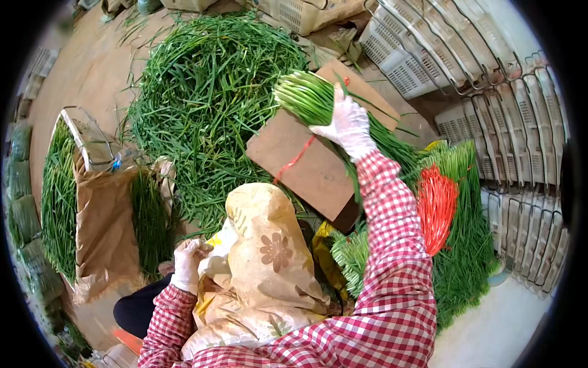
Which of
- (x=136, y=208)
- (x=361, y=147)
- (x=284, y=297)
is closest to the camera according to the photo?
(x=284, y=297)

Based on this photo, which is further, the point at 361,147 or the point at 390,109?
the point at 390,109

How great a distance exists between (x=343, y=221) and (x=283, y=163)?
0.31 meters

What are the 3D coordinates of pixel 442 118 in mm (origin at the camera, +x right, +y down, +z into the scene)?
(833, -366, 714)

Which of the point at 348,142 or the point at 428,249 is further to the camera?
the point at 428,249

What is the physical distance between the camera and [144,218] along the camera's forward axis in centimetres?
57.7

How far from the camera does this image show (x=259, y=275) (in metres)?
0.26

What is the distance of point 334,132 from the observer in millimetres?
354

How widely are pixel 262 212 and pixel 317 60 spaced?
68.3 centimetres

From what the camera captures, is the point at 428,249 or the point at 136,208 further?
the point at 136,208

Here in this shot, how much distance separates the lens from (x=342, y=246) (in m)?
0.57

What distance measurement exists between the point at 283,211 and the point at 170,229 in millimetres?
612

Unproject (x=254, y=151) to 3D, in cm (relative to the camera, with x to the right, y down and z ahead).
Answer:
(-7.6, -7.8, 41.7)

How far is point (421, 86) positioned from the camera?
0.59 m

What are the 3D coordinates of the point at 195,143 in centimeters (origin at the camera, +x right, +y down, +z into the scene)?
(-29.8, -13.6, 53.9)

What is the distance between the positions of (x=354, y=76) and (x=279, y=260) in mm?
481

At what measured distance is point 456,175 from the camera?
0.54m

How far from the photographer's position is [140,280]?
0.60 metres

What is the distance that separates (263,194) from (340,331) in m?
0.23

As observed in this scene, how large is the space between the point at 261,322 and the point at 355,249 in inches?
14.50

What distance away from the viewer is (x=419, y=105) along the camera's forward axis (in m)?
0.84

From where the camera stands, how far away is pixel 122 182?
483 millimetres

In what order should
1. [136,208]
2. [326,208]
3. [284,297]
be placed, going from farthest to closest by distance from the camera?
[136,208], [326,208], [284,297]
